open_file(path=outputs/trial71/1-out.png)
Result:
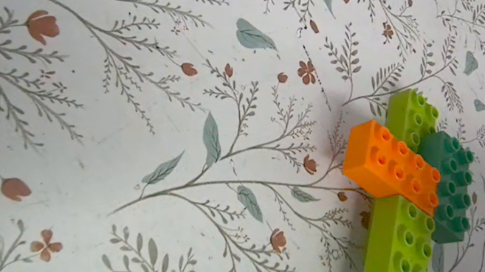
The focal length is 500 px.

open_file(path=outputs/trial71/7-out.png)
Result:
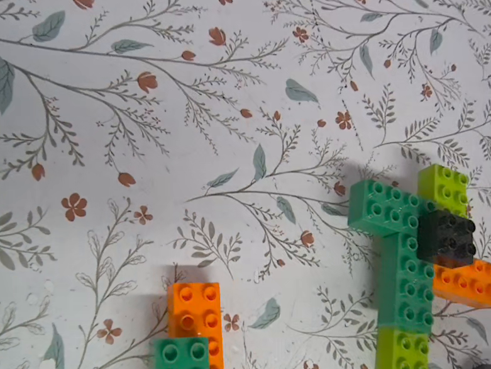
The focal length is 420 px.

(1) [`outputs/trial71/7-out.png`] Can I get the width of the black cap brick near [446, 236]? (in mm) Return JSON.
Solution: {"result_mm": 39}
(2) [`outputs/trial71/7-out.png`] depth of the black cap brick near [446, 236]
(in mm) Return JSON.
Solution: {"result_mm": 306}
